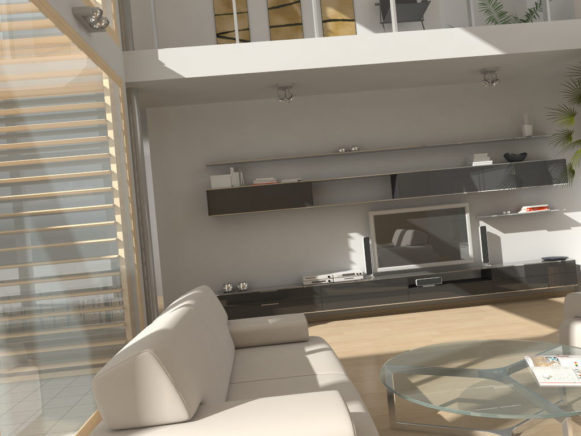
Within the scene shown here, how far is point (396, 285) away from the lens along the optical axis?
19.1 feet

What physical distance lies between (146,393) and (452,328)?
3981 millimetres

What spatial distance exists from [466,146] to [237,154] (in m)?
2.81

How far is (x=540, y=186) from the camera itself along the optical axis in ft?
19.4

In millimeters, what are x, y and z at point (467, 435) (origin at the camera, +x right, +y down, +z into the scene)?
(937, 1153, 2667)

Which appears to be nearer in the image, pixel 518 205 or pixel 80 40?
pixel 80 40

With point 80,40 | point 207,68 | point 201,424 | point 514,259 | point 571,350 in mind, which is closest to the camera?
point 201,424

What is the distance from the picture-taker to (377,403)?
10.7 feet

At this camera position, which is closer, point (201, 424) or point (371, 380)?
point (201, 424)

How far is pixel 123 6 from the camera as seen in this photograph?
16.6 ft

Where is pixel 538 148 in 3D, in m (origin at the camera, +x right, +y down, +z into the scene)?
(3.07, -0.86, 6.24)

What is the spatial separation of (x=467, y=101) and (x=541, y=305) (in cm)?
255

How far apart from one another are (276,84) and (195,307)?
3.43m

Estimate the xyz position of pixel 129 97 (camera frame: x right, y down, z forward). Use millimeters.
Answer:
(-1615, -1211, 5053)

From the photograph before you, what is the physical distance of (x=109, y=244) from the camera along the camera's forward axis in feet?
12.8

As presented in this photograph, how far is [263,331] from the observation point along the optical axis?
327 centimetres

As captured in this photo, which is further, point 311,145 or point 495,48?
point 311,145

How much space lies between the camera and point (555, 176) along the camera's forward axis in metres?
5.94

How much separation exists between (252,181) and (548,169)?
138 inches

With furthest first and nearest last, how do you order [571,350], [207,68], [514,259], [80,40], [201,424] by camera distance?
1. [514,259]
2. [207,68]
3. [80,40]
4. [571,350]
5. [201,424]

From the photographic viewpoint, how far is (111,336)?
3739 mm

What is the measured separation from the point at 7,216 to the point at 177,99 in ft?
11.7

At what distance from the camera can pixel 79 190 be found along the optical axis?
3347mm
